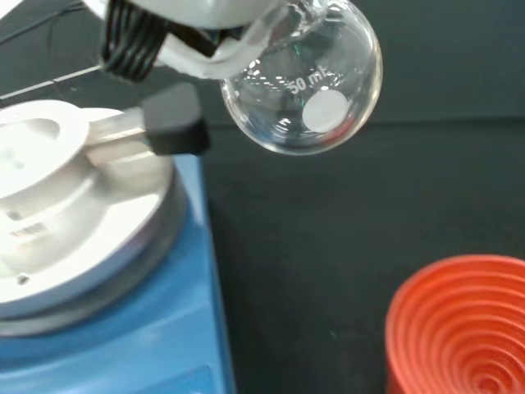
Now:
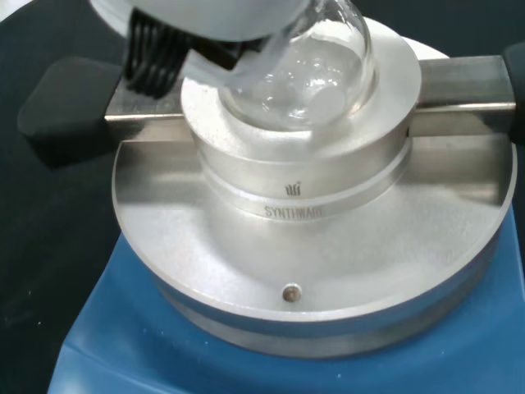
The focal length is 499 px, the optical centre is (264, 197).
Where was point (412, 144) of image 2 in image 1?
[103, 172]
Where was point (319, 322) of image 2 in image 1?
[42, 291]
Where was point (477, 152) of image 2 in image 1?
[148, 166]
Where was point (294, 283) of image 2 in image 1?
[23, 273]
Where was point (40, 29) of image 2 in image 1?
out of view
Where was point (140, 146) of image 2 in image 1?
out of view
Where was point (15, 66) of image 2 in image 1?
out of view
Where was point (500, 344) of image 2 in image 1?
[188, 279]
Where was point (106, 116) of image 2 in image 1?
out of view
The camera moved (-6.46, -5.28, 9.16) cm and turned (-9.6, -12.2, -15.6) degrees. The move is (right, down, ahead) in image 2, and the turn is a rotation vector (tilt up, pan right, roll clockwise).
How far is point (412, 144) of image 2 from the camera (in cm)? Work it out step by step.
Same point in image 1: (103, 172)
Lens distortion: small
Without the rotation = (103, 172) rotated by (9.6, 12.2, 15.6) degrees = (234, 62)
Shift in x = 234 − 412 = -178 px
Pixels from centre = 234 − 264 = -30 px
Depth = (focal length × move right − pixels from centre × move ahead) ÷ shift = (499 × (-6.46) − (-30) × 9.16) ÷ (-178) = (-3223.54 − (-274.8)) ÷ (-178) = -2948.74 ÷ (-178) = 16.6 cm
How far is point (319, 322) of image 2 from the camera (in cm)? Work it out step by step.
Same point in image 1: (42, 291)
Lens distortion: small
Without the rotation = (42, 291) rotated by (9.6, 12.2, 15.6) degrees = (156, 159)
Shift in x = 156 − 319 = -163 px
Pixels from centre = 156 − 264 = -108 px
Depth = (focal length × move right − pixels from centre × move ahead) ÷ shift = (499 × (-6.46) − (-108) × 9.16) ÷ (-163) = (-3223.54 − (-989.28)) ÷ (-163) = -2234.26 ÷ (-163) = 13.7 cm
